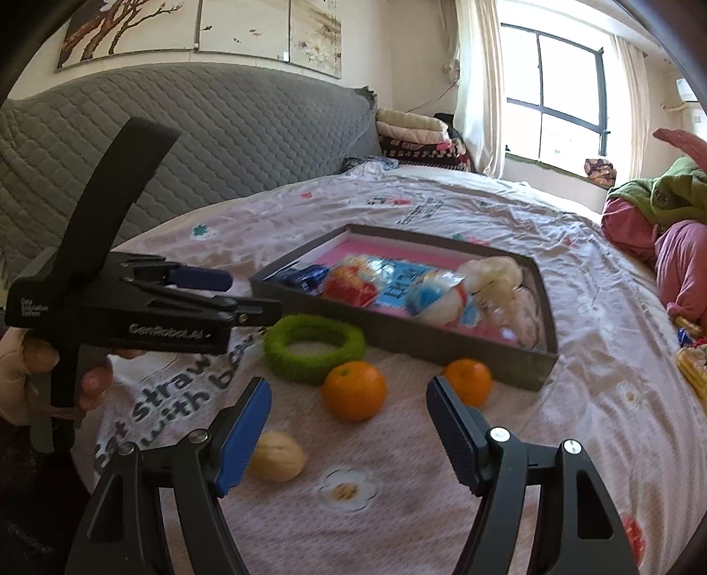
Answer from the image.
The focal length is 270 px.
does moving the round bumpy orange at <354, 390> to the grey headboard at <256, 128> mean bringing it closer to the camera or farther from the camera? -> Farther
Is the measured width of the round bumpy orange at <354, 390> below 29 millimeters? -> No
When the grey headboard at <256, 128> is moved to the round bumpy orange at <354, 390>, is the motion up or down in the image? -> Down
